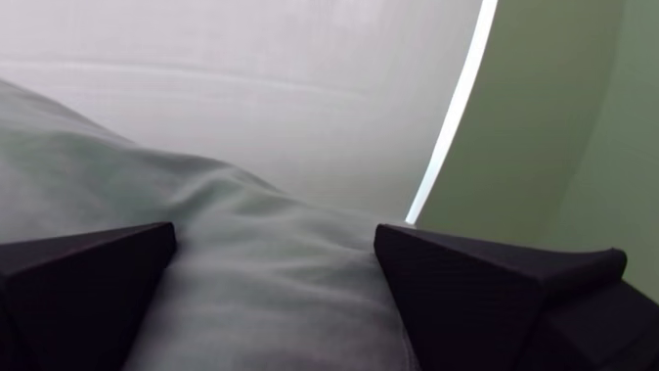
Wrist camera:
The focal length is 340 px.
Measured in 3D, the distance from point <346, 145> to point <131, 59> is 0.258 m.
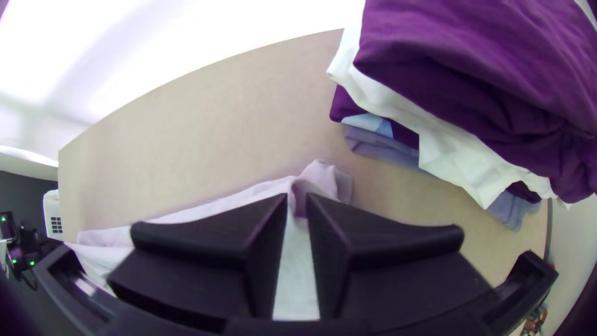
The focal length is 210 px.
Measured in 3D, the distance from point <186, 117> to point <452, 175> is 0.332 m.
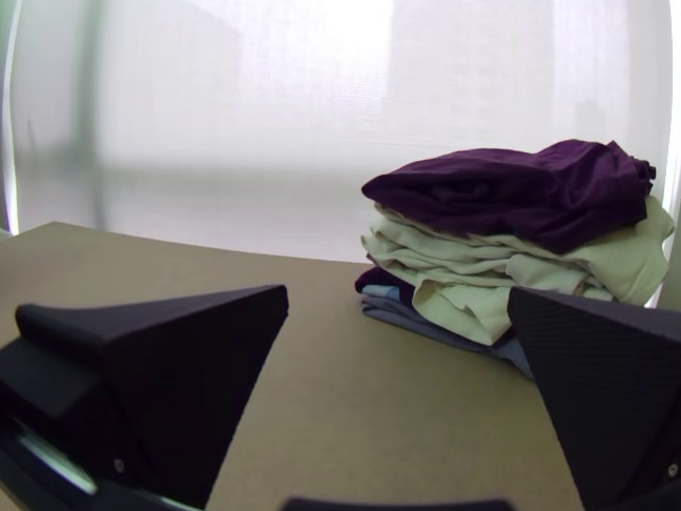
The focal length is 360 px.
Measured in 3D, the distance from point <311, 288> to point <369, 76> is 0.363 m.
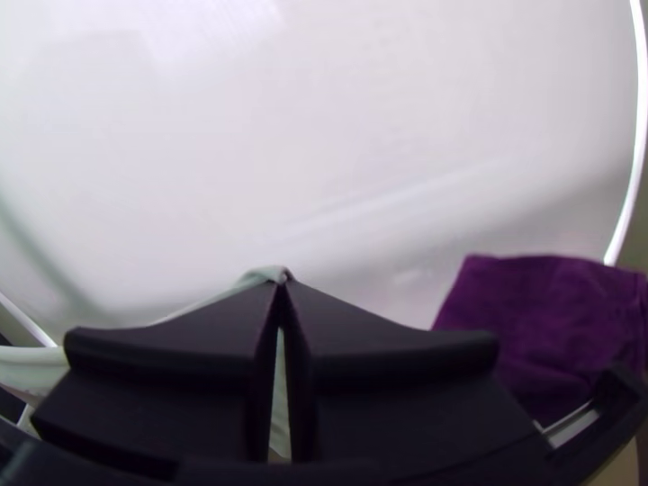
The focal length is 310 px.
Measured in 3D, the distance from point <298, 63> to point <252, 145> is 0.121 m.
